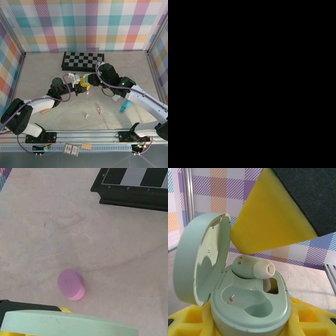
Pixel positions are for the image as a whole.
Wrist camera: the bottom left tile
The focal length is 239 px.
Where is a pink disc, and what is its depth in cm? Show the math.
Position in the image: (71, 284)
Endpoints: (60, 290), (83, 279)
Span in the image = √((83 − 60)² + (290 − 279)²) = 25 px
Real span ≈ 4.5 cm
Depth = focal length × real span / span in the image = 239 × 4.5 / 25 = 43.0 cm
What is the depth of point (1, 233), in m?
0.603
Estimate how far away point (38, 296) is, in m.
0.473
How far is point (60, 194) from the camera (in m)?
0.559
